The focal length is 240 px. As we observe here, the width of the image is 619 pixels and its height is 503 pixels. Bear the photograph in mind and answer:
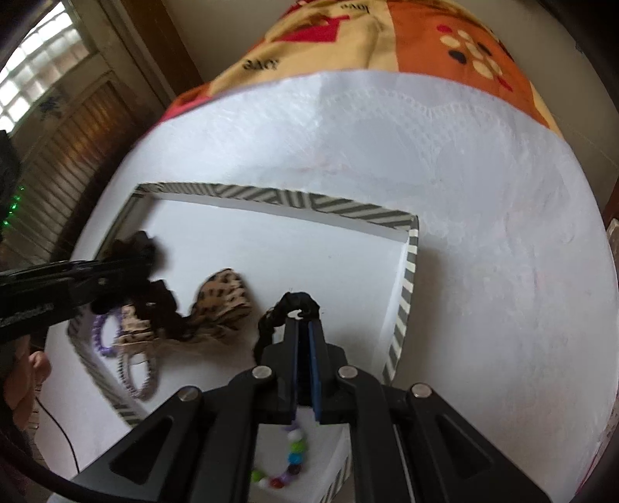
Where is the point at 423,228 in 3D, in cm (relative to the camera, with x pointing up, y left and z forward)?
(3.0, -10.3, 17.6)

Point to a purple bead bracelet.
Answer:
(103, 333)

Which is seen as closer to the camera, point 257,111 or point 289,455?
point 289,455

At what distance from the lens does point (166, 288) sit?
14.9 centimetres

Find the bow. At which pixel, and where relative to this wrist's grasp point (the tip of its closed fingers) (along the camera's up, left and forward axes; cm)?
(223, 302), offset (0.9, 5.7, 3.7)

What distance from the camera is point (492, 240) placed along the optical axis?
0.505 ft

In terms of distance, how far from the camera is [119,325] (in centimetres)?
20.1

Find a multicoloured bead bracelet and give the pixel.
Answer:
(286, 464)

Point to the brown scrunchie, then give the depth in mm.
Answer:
(163, 302), 147 mm

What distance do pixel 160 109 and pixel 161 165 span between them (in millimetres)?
409

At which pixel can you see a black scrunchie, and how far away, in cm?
(282,310), 13.3 cm

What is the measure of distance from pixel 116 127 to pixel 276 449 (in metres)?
0.688

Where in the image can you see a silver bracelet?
(139, 375)

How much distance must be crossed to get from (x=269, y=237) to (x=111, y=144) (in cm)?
54.3

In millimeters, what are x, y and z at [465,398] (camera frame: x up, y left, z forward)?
(-94, -117, 116)

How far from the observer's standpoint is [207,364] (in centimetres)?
16.6

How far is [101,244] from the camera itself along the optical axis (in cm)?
22.1

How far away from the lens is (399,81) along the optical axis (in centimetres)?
17.4

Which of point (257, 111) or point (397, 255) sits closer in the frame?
point (397, 255)

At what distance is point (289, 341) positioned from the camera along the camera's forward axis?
9.7cm

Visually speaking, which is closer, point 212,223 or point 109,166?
point 212,223

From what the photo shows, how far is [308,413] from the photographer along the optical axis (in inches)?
5.40

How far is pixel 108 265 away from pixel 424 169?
0.832 feet
